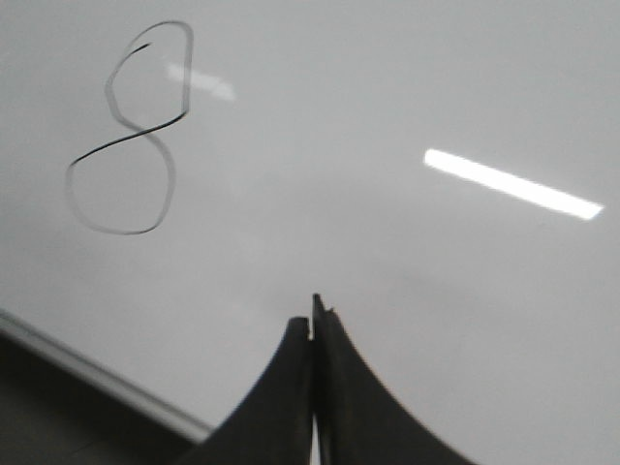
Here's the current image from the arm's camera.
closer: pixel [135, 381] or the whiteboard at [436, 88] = the whiteboard at [436, 88]
